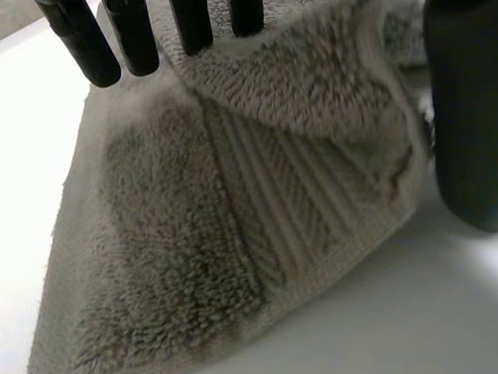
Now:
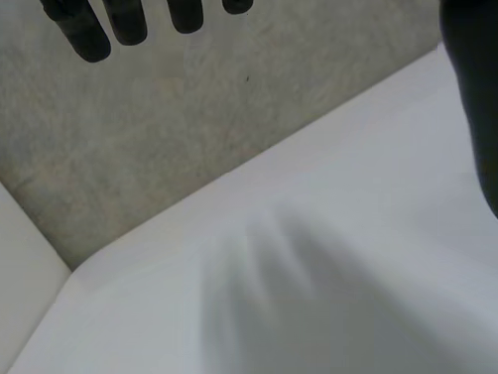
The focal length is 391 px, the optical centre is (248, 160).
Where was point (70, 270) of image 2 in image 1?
out of view
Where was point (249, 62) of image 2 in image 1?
out of view
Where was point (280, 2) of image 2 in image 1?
out of view
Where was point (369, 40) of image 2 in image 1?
out of view
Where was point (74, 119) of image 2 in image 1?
out of view
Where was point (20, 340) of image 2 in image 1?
out of view
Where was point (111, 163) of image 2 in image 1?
out of view
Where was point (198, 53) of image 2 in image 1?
out of view
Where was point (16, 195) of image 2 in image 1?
out of view
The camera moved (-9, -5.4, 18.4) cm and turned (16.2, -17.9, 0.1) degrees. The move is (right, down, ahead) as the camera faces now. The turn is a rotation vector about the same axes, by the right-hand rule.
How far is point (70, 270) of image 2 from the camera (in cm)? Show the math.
Match in image 1: out of view, so can't triangulate
Estimated depth ≈ 55.8 cm
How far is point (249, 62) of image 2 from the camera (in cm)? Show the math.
Match in image 1: out of view, so can't triangulate
Estimated depth ≈ 53.0 cm
